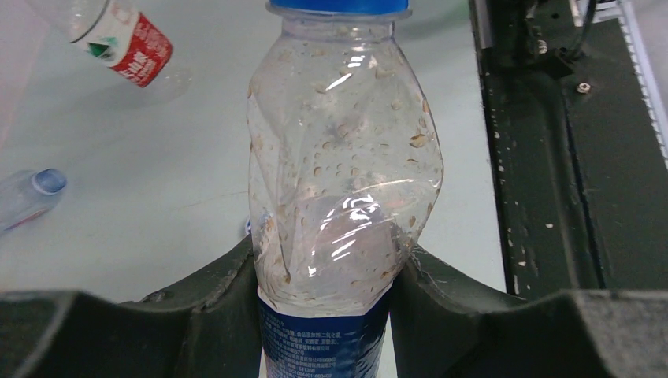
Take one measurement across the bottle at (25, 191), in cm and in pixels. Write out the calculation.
True size: about 6.1 cm
Opposite edges: (16, 172), (38, 216)
Apparent size = sqrt((38 - 16)^2 + (216 - 172)^2) = 49 px
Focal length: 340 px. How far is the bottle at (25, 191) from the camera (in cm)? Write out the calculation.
Depth = focal length * true size / apparent size = 340 * 6.1 / 49 = 42.3 cm
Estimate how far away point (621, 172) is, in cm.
26.8
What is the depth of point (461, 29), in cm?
35.9
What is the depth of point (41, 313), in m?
0.033
